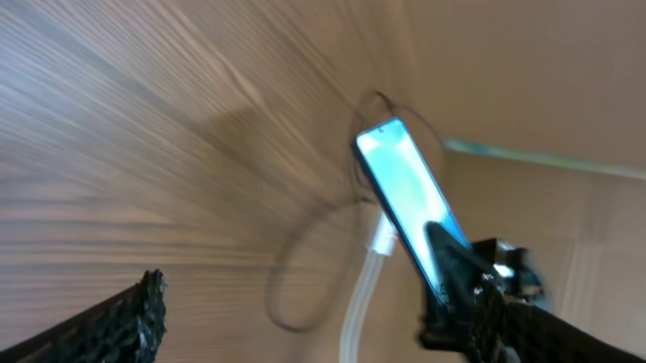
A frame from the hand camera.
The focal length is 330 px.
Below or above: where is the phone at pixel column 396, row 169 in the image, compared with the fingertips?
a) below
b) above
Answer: b
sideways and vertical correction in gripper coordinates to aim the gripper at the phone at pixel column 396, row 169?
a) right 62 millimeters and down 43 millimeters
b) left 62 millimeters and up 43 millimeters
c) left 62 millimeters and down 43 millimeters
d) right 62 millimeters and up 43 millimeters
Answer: a
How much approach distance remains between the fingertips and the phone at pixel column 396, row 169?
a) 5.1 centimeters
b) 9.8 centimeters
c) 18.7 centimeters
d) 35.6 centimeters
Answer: c
